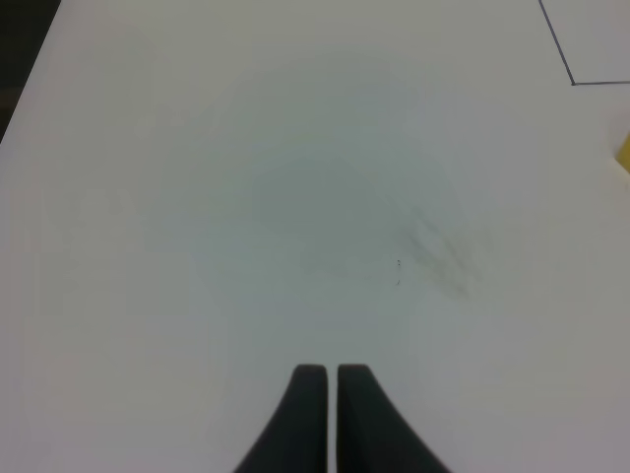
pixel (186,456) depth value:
34.0cm
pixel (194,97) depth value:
50.4cm
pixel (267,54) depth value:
53.4cm
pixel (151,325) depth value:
38.5cm
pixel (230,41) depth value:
54.4cm
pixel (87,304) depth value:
39.4cm
